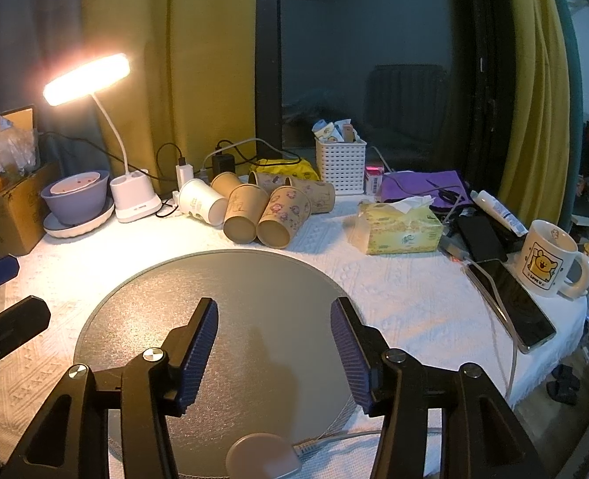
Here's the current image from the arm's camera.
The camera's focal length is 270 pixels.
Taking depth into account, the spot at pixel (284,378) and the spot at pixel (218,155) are 46 centimeters apart.
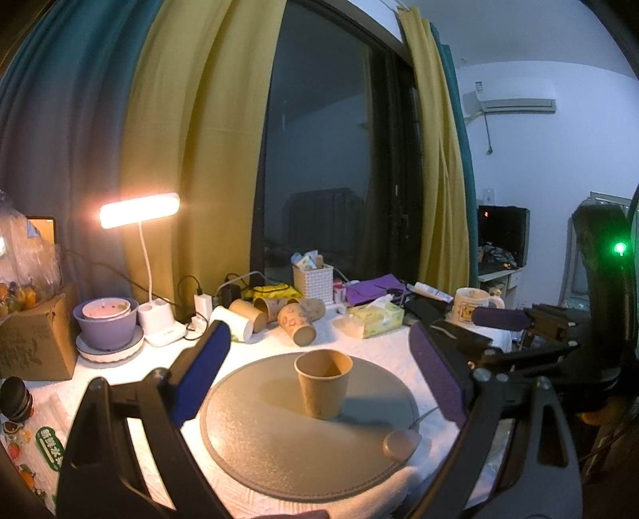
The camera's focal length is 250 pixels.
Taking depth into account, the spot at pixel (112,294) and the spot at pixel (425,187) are 134 centimeters apart.
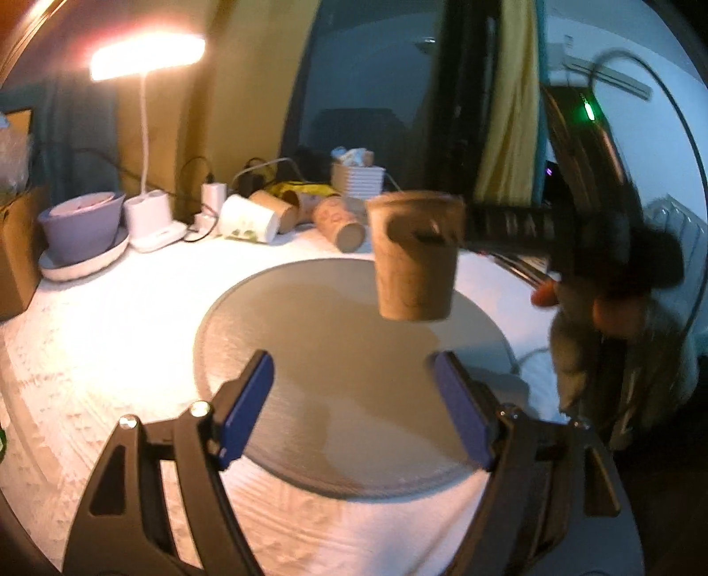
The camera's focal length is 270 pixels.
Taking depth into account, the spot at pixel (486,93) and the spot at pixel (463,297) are 112 centimeters apart.
